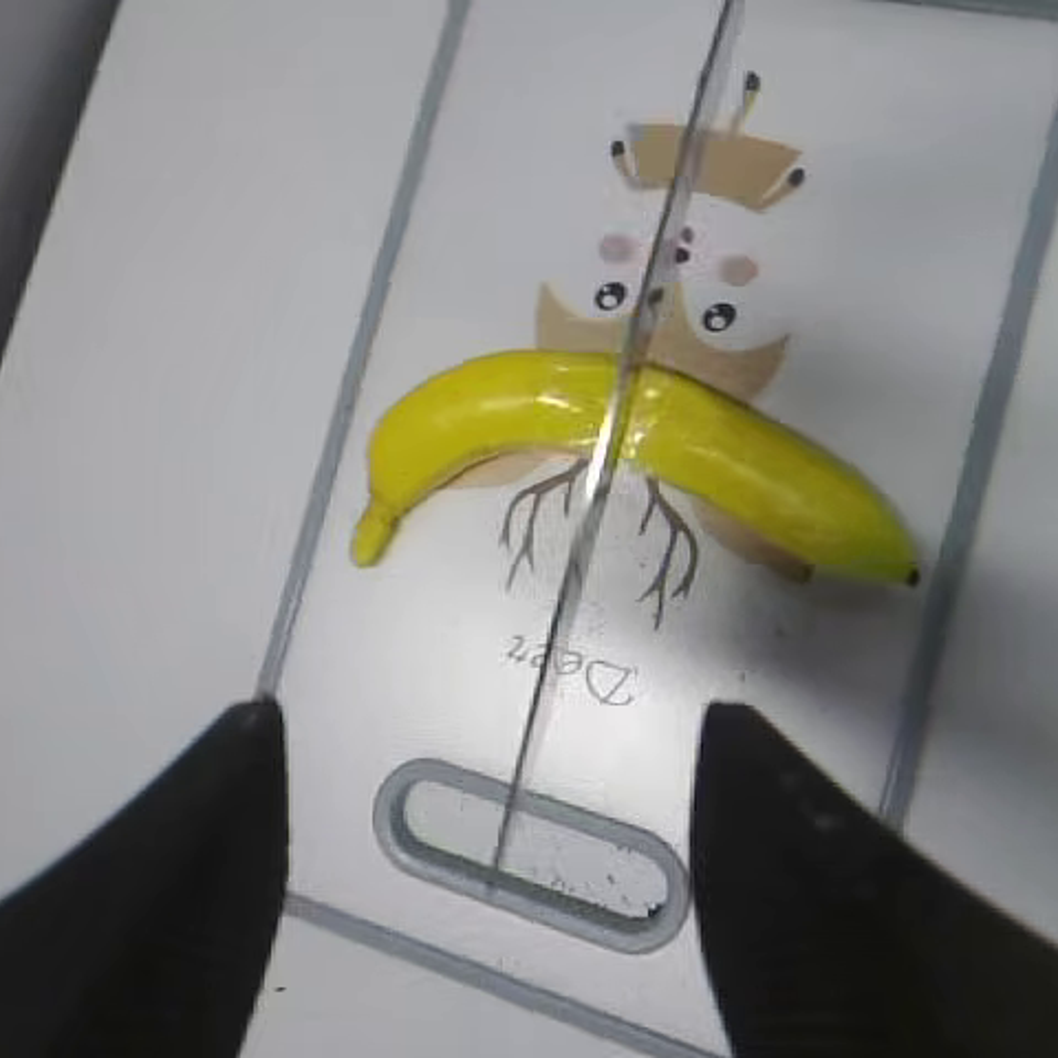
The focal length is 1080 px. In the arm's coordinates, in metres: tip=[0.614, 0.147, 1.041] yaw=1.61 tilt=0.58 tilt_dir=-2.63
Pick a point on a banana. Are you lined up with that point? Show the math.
Banana: pixel (640, 450)
Spot straight below the gripper: (694, 703)
Offset right in the picture ≈ -0.012 m
Offset up in the picture ≈ 0.080 m
Picture right, in the arm's axes = (cos(yaw), sin(yaw)) = (cos(1.61), sin(1.61)) = (-0.039, 0.999)
Picture up, in the arm's axes = (-sin(yaw), cos(yaw)) = (-0.999, -0.039)
Move = offset right * picture right + offset up * picture up = -0.012 * (-0.039, 0.999) + 0.080 * (-0.999, -0.039) = (-0.079, -0.015) m
New position = tip + move = (0.614, 0.147) + (-0.079, -0.015) = (0.535, 0.132) m
Distance to move = sqrt((-0.079)^2 + (-0.015)^2) = 0.080 m
Lined up (within 0.02 m)? 0.080 >= 0.02, so no
